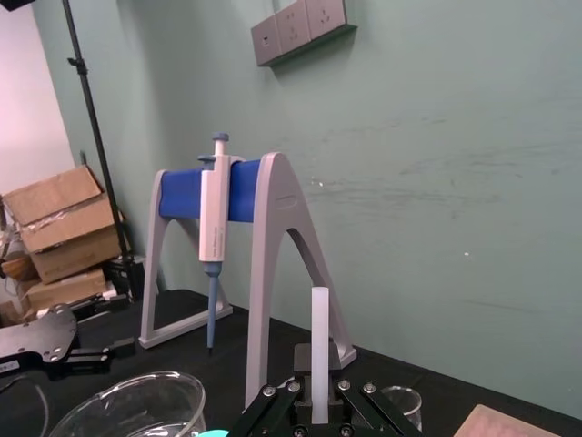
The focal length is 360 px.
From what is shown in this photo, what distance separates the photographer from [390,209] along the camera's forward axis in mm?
708

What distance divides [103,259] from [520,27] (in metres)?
1.754

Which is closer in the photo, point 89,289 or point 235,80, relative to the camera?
point 235,80

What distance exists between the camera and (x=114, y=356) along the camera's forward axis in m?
0.353

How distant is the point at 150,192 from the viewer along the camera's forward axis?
4.918ft

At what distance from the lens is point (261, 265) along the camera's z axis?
36.2cm

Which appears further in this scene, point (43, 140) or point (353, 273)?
point (43, 140)

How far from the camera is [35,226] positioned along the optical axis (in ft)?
4.898

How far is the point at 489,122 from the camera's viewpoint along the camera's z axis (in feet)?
1.800

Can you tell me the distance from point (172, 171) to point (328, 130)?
1.191ft

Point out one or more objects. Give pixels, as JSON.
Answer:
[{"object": "stirring rod", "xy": [320, 347]}]

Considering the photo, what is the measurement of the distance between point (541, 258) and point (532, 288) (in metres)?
0.053

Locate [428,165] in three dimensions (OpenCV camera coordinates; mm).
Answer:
(238, -105, 633)

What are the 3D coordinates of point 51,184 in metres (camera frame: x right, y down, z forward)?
(-1.069, -0.176, 1.559)

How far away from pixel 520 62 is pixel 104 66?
5.314ft

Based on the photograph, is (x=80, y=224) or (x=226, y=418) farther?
(x=80, y=224)

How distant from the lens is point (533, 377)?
590 mm

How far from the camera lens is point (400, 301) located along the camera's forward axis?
0.741 m
